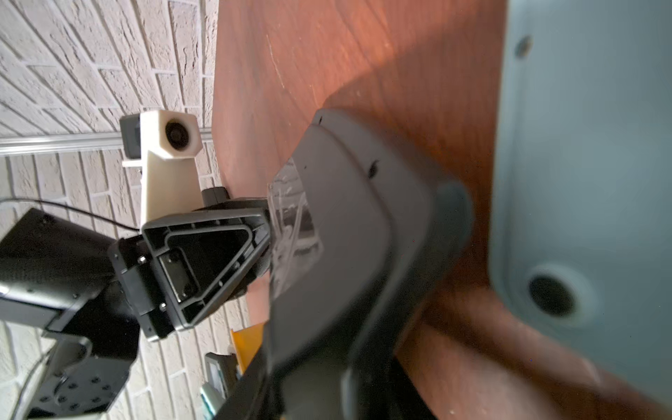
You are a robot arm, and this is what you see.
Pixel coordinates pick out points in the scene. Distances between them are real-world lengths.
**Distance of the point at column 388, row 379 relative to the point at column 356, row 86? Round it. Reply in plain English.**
The direct distance between the point at column 356, row 86 and the point at column 388, row 379 works out to 11 centimetres.

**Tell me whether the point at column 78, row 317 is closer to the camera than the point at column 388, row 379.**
No

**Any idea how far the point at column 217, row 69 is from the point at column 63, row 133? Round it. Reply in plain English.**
The 3D distance between the point at column 217, row 69 and the point at column 63, row 133 comes to 55 centimetres.

